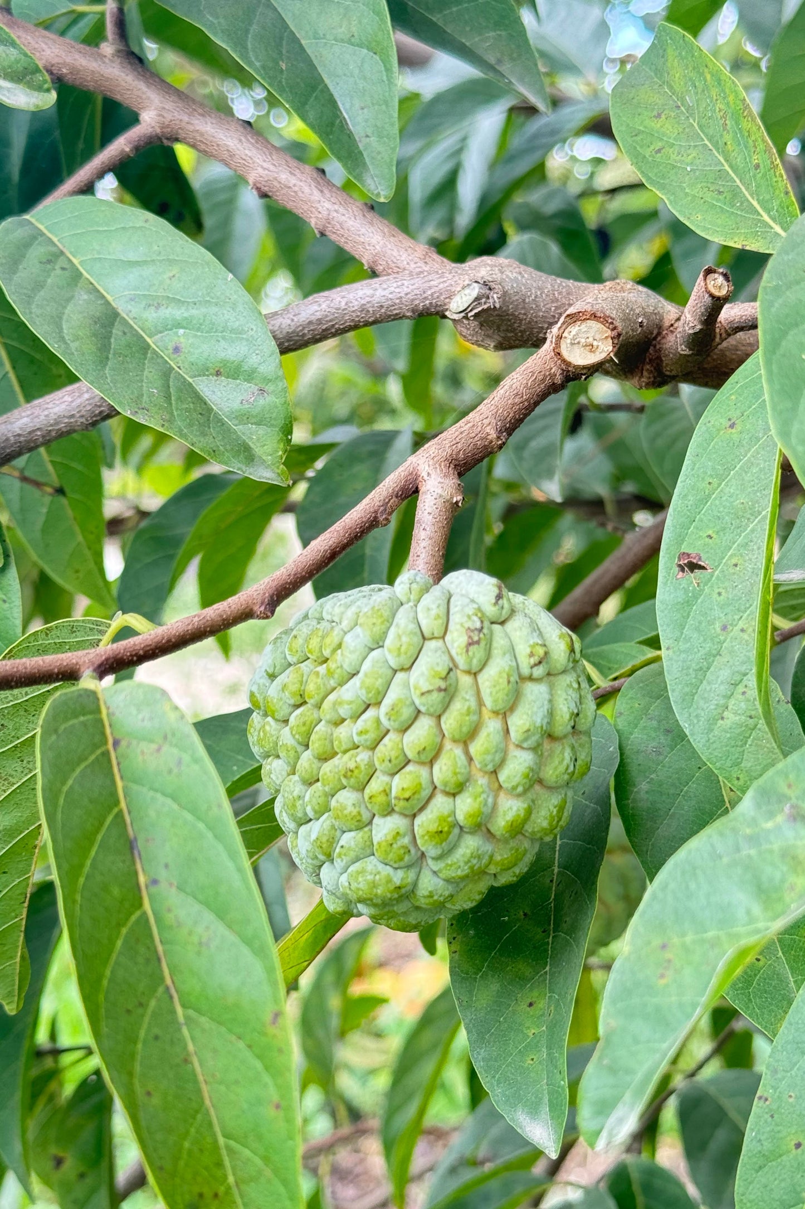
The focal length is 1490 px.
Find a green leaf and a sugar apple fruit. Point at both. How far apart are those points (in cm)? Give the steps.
Green leaf: at (535, 961), depth: about 35.6 cm
Sugar apple fruit: at (420, 743), depth: about 33.0 cm
Offset across the image: about 6.1 cm
Depth offset = 35.6 - 33.0 = 2.6 cm
Distance = sqrt(offset across the image^2 + depth offset^2) = sqrt(6.1^2 + 2.6^2) = 6.6 cm
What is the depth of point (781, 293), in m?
0.30
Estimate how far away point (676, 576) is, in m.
0.33
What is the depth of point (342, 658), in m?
0.34
